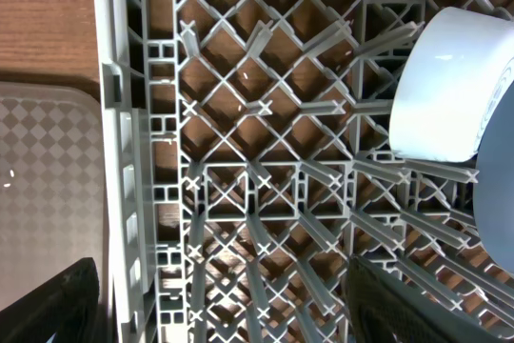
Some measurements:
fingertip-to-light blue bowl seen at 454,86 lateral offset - Right by 0.149 meters
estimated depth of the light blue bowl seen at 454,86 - 0.200 meters
